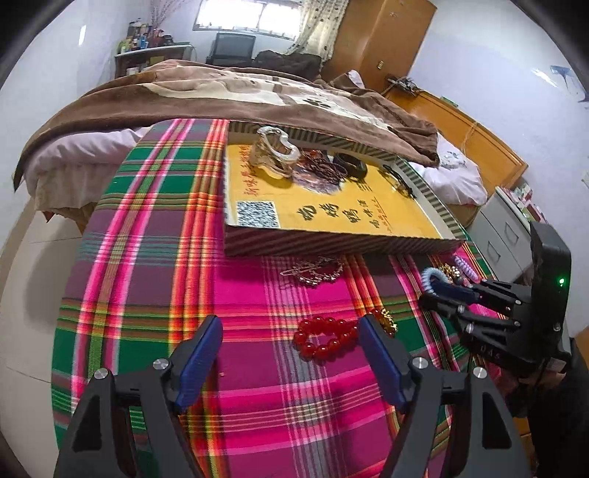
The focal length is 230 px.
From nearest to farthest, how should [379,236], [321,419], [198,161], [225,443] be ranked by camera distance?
1. [225,443]
2. [321,419]
3. [379,236]
4. [198,161]

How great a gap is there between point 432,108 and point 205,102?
1.754 metres

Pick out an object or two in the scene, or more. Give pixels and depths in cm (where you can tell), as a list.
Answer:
- brown blanket (228, 96): 61.1 cm
- red bead bracelet (326, 336)
- silver hairpin (313, 270): 19.4 cm
- wooden wardrobe (383, 40)

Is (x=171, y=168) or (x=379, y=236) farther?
(x=171, y=168)

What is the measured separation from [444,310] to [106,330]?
0.916 ft

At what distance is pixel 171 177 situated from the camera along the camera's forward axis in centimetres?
22.3

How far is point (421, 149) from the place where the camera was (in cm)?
87.1

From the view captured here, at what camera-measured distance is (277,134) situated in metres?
0.273

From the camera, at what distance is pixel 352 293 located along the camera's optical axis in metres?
0.190

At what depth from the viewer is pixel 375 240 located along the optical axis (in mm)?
200

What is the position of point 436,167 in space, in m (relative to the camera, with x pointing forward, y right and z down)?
(0.788, 0.633, -0.394)

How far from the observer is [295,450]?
101 mm

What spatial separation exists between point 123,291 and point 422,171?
0.890 meters

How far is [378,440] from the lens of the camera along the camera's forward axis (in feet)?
0.368

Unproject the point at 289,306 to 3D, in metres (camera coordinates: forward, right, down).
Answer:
(0.166, -0.002, 0.037)

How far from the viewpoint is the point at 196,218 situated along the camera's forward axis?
195 mm

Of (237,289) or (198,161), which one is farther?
(198,161)

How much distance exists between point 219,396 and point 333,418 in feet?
0.244
